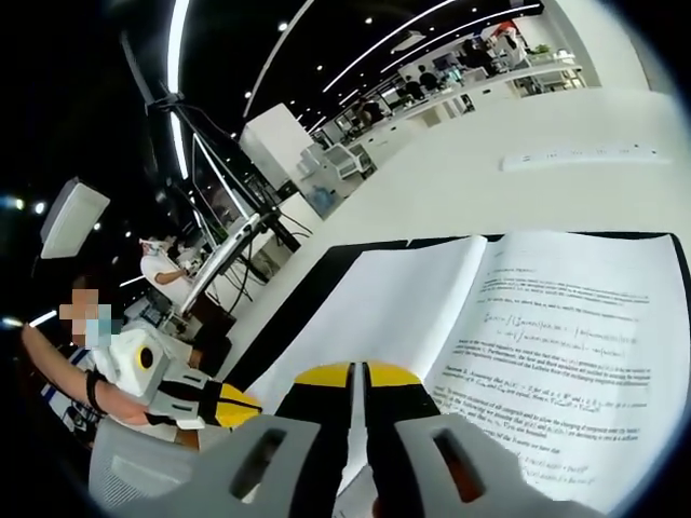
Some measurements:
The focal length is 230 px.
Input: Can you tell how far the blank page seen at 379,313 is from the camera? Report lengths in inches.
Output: The picture puts the blank page seen at 379,313 at a depth of 8.0 inches.
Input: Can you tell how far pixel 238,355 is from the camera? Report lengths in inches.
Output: The picture puts pixel 238,355 at a depth of 12.8 inches.
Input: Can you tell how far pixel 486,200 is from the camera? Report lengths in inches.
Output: The picture puts pixel 486,200 at a depth of 9.0 inches.
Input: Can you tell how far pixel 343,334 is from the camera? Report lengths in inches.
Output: The picture puts pixel 343,334 at a depth of 8.4 inches.
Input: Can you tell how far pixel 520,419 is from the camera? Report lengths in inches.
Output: The picture puts pixel 520,419 at a depth of 2.6 inches.
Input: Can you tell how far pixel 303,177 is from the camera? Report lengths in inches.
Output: The picture puts pixel 303,177 at a depth of 155.9 inches.
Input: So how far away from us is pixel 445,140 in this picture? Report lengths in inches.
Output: The range from the camera to pixel 445,140 is 20.4 inches.
